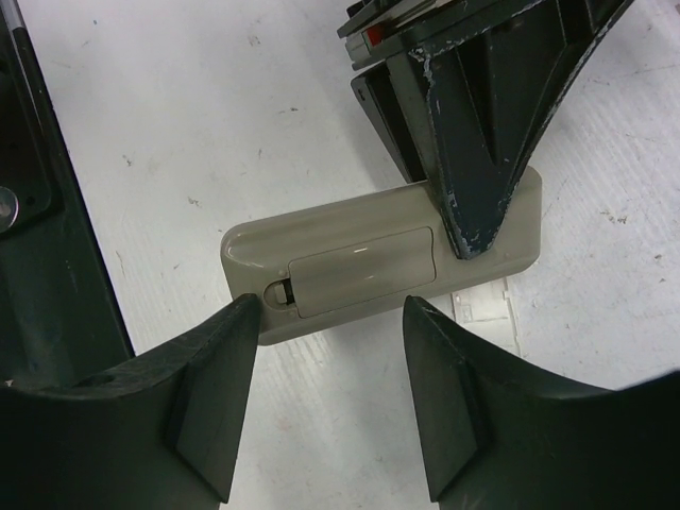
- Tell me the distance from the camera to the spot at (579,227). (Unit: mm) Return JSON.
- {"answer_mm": 208}
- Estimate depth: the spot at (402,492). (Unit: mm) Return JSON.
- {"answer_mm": 205}
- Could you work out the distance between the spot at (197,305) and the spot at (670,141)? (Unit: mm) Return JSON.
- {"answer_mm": 262}
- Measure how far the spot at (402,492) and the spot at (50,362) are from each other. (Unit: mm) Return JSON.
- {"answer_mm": 212}
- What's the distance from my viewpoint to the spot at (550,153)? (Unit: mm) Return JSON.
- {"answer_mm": 215}
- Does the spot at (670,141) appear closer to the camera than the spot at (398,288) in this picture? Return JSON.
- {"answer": false}
